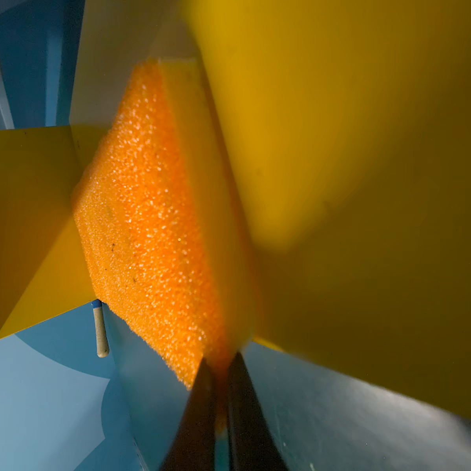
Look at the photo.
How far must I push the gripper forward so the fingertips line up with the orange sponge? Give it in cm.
2.2
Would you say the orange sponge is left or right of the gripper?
left
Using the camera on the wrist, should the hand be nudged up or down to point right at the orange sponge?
up
